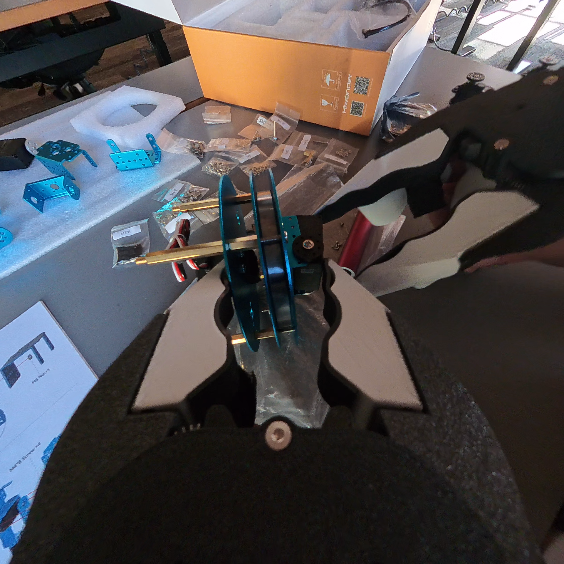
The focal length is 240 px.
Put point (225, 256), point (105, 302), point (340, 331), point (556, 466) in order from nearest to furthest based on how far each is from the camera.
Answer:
point (340, 331), point (225, 256), point (556, 466), point (105, 302)

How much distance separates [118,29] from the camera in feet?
2.709

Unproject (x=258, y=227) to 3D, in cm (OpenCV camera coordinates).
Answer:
(-1.1, -2.7, 11.6)

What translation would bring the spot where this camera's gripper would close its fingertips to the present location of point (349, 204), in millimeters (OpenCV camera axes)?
(48, -41, 17)

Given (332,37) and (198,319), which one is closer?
(198,319)

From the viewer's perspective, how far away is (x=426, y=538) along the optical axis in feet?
0.127

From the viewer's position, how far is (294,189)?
0.286 meters

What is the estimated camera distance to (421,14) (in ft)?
0.995

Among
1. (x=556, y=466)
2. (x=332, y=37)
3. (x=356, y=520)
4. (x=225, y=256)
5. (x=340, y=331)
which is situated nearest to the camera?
(x=356, y=520)

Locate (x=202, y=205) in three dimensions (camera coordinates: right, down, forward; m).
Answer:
(-0.048, -0.046, 0.143)

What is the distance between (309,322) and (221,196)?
133 millimetres

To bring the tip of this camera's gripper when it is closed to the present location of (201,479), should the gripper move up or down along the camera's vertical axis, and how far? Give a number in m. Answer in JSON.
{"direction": "down", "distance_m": 0.052}

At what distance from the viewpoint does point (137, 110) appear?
1.269 feet

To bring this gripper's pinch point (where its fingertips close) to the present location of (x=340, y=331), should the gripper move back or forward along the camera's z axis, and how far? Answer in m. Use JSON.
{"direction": "back", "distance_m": 0.070}

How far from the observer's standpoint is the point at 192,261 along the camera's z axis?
0.138 m

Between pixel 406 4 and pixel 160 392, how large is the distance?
1.823 ft

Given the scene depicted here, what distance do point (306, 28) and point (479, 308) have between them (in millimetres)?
450

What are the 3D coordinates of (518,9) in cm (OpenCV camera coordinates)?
(238.0, -274.7, 238.3)

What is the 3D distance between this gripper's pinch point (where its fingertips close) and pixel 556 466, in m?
0.228

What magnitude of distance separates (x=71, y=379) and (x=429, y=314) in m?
0.310

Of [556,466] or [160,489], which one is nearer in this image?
[160,489]

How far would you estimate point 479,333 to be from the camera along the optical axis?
0.199 meters

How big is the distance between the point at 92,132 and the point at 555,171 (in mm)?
484

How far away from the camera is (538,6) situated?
237.0 cm

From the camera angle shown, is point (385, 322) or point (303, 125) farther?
point (303, 125)

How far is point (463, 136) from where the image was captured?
0.470ft

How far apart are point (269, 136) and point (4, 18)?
3.141ft
